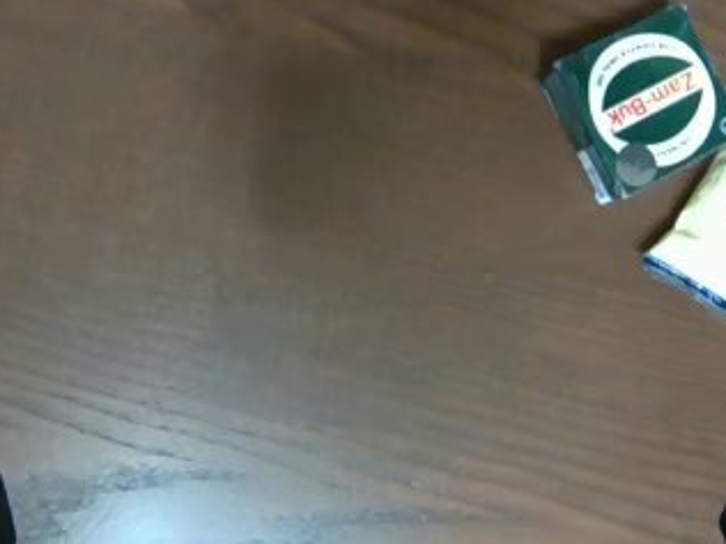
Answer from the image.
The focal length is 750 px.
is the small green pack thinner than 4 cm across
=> No.
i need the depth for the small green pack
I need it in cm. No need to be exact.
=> Roughly 31 cm.
